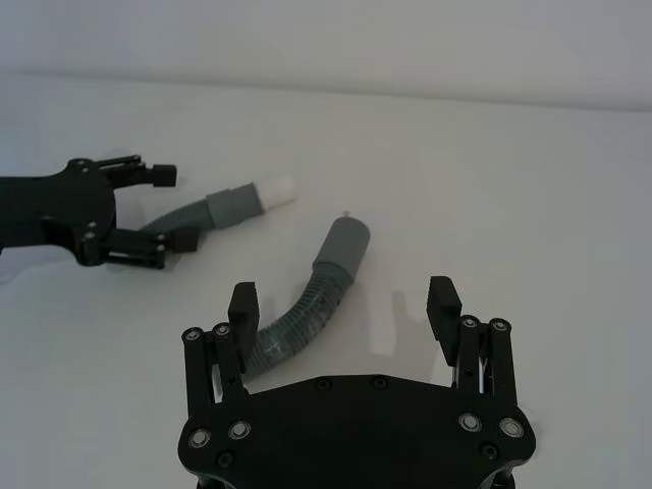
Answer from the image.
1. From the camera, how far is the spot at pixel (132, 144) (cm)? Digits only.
37.1
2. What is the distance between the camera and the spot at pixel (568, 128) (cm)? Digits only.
31.3
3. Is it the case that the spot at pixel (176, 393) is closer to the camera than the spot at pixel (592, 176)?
yes
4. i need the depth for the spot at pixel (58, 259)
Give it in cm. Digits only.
29.6
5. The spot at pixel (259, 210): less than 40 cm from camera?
yes
